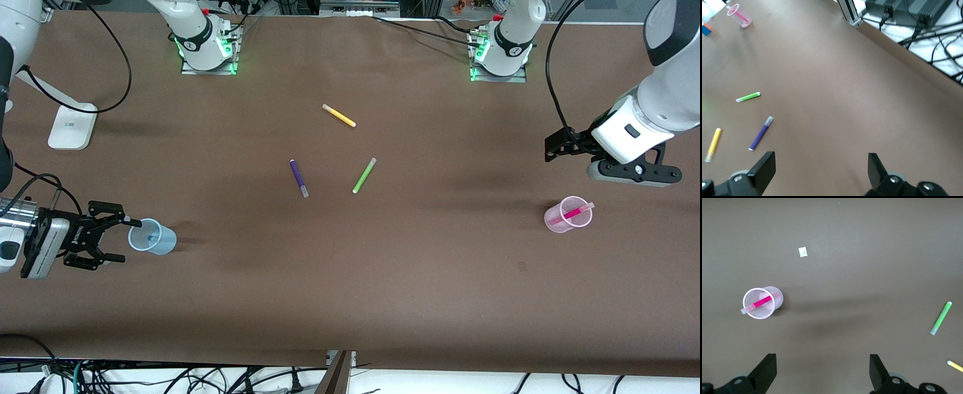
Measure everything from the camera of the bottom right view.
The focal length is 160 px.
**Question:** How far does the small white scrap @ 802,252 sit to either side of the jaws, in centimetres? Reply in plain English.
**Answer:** In the left-right direction, the small white scrap @ 802,252 is displaced from the claw by 9.1 cm left.

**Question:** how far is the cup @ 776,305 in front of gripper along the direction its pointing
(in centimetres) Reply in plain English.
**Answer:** In the pointing direction, the distance still to close between the jaws and the cup @ 776,305 is 31.0 cm.

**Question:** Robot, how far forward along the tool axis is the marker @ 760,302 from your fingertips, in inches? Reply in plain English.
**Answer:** The gripper's remaining advance to be level with the marker @ 760,302 is 11.8 in.

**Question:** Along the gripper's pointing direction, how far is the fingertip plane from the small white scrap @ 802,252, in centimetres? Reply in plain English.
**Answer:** Ignoring sideways offset, the small white scrap @ 802,252 is ahead of the fingertips along the approach axis by 36.6 cm.

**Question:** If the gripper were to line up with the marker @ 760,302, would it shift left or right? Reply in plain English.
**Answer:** The lateral correction needed for the marker @ 760,302 is to the left.

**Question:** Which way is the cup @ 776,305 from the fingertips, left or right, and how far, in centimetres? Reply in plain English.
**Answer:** Measured left/right from the fingertips, the cup @ 776,305 sits 16.3 cm left.

